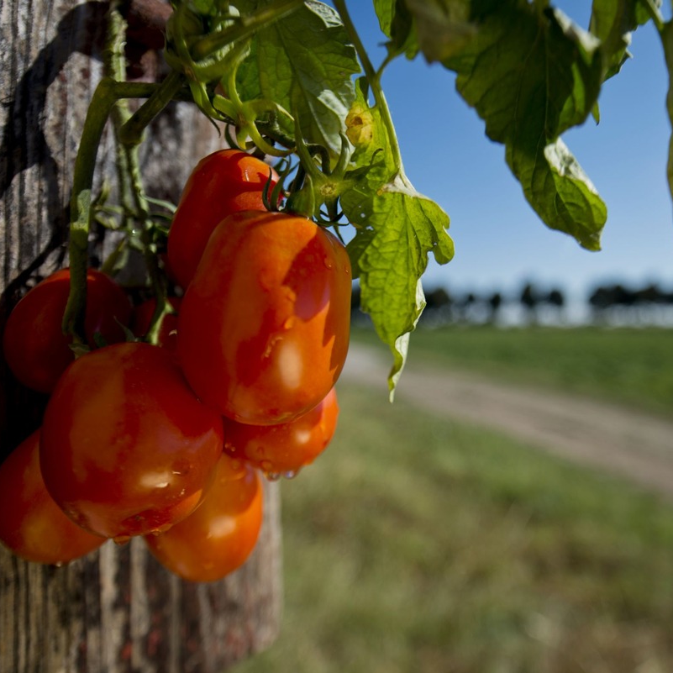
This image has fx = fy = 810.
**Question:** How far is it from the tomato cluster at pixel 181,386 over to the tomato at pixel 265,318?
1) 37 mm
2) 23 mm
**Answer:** 1)

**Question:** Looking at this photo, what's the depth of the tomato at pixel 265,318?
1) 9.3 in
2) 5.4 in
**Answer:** 1)

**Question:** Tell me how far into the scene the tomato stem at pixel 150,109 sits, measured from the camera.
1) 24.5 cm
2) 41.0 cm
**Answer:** 1)

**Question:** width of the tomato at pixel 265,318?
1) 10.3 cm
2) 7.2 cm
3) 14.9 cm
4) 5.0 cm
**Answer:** 4)

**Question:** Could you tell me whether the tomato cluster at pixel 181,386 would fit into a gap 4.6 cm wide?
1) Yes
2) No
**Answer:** 2)

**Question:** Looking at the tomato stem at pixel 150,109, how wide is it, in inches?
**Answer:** 0.2 in.

